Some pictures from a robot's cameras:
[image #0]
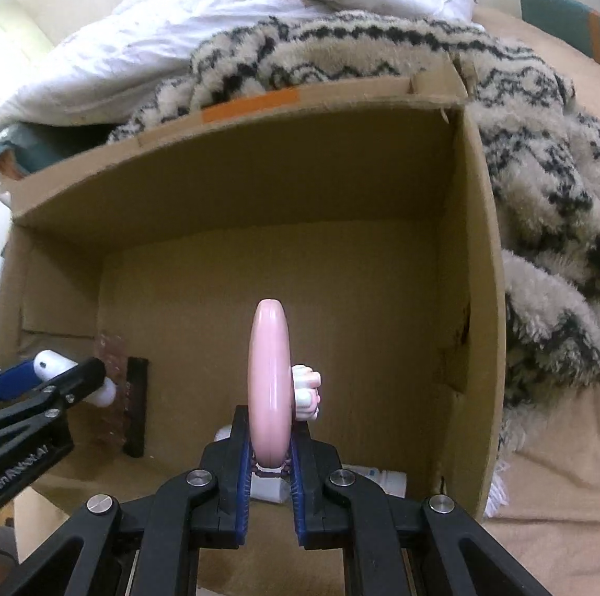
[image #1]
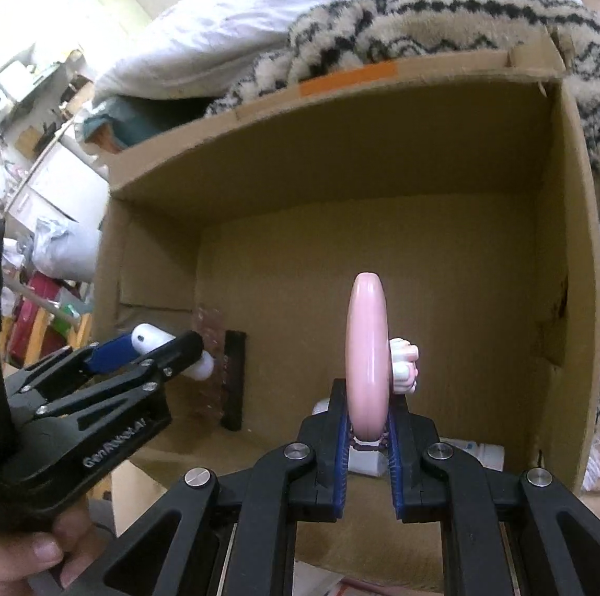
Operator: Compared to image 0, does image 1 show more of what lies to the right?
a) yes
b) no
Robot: b) no
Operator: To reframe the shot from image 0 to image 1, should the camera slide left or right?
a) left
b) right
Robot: a) left
